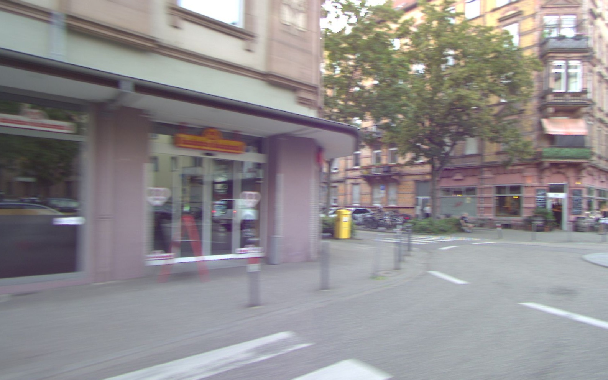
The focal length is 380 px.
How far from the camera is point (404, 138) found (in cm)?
2511

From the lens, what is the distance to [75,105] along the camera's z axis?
6.88 metres

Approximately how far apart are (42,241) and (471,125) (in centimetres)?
2355

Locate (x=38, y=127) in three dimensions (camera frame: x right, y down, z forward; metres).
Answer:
(-4.08, -0.92, 6.03)

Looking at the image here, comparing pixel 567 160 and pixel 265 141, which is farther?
pixel 567 160

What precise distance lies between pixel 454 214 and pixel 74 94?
92.0ft

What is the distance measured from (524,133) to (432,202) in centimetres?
788

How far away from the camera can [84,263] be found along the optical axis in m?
6.40

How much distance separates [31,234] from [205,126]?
3.69m

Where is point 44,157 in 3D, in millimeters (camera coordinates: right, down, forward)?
(-10653, -1270, 16059)

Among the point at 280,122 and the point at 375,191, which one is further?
the point at 375,191

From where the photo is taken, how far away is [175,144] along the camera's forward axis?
8072mm

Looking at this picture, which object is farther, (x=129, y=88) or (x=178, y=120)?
(x=178, y=120)

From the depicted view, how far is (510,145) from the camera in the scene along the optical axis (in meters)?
21.3

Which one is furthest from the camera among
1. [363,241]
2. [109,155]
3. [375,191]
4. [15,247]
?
[375,191]

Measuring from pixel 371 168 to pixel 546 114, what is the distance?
1540 cm

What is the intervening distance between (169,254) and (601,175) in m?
33.9

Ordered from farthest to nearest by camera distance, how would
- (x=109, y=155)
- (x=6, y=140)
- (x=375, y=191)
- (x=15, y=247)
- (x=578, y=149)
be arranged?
(x=375, y=191) > (x=578, y=149) > (x=6, y=140) > (x=109, y=155) > (x=15, y=247)

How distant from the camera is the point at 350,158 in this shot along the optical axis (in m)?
38.6

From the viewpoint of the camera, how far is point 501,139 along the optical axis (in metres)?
22.8

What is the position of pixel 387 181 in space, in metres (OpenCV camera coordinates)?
(7.81, -0.78, 34.86)

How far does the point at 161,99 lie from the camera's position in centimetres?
664

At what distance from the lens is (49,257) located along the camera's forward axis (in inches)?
241
